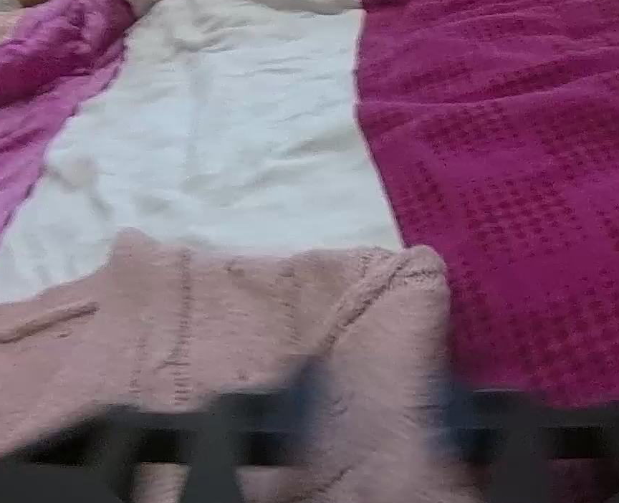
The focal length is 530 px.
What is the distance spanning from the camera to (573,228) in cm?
16.3

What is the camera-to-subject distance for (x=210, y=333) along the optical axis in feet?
0.62

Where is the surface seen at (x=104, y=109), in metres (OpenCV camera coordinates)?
(-0.186, -0.125, 0.443)

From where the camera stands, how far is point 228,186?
26.5 cm

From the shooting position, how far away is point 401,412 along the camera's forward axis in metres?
0.13

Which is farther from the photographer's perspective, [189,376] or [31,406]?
[31,406]

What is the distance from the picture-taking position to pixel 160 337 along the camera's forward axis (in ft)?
0.64

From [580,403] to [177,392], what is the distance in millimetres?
124

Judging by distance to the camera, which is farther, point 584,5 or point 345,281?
point 584,5

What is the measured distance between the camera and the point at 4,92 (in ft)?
1.92

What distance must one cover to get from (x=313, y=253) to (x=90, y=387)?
10.0 cm

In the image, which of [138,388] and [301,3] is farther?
[301,3]

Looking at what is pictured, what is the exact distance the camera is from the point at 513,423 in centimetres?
7.9

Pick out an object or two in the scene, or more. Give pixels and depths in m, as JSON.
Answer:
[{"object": "quilt", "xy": [610, 199], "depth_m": 0.164}, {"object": "sweater", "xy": [187, 342], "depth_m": 0.188}]

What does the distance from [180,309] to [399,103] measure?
0.15 metres

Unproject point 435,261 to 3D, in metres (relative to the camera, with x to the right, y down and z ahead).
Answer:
(0.038, 0.003, 0.157)

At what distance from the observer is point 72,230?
30.1 centimetres

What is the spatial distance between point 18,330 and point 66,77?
0.46 metres
